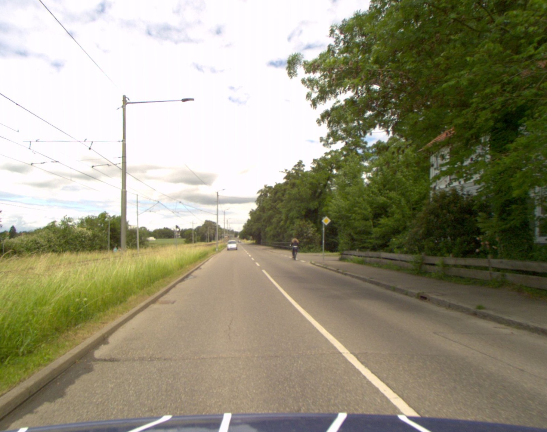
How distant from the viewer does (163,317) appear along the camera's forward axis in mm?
7245

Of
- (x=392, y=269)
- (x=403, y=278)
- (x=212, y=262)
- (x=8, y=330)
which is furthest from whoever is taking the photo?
(x=212, y=262)

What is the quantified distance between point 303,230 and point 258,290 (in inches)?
1316

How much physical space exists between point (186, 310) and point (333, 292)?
4681 mm

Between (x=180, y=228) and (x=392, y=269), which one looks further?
(x=180, y=228)

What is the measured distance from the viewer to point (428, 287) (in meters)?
11.0

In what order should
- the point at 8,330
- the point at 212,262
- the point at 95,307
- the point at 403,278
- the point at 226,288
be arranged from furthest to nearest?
the point at 212,262 → the point at 403,278 → the point at 226,288 → the point at 95,307 → the point at 8,330

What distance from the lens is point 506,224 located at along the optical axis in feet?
32.8

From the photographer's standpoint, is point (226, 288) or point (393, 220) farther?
point (393, 220)

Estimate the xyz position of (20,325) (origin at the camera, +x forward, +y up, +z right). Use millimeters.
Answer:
(4080, -1472, -3419)

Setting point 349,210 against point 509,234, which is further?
point 349,210

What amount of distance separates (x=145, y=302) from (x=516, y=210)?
1022 centimetres

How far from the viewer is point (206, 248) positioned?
30.7 meters

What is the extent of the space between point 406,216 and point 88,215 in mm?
46387

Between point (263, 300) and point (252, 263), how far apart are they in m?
13.3

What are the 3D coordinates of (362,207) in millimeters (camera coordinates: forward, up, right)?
(22889, 523, 5545)

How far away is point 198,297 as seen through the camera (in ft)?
32.3

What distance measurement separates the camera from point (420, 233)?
15299 millimetres

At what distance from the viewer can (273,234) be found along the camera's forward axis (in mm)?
72434

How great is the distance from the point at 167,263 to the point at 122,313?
7.75 meters

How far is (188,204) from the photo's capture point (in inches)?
1915

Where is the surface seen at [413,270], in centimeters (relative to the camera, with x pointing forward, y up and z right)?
(1494, -229, 570)

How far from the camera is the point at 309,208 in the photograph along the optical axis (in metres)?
52.0
